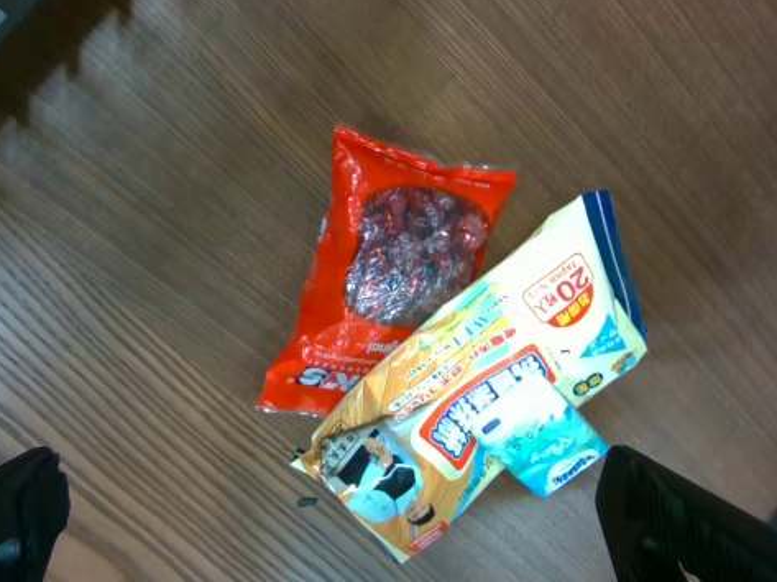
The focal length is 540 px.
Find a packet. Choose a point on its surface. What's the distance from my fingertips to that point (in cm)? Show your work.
Where the fingertips would meet: pixel (327, 476), depth ≈ 9.5 cm
Packet: pixel (523, 349), depth ≈ 28.8 cm
Forward = object depth - fingertip depth = 28.8 - 9.5 = 19.3 cm
Right of the fingertips ≈ 10.4 cm
Down from the fingertips ≈ 0.0 cm
Straight-line distance = √(forward² + right² + down²) = √(19.3² + 10.4² + 0.0²) = 21.9 cm
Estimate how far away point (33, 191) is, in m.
0.27
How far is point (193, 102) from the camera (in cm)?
27.9
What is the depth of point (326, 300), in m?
0.28
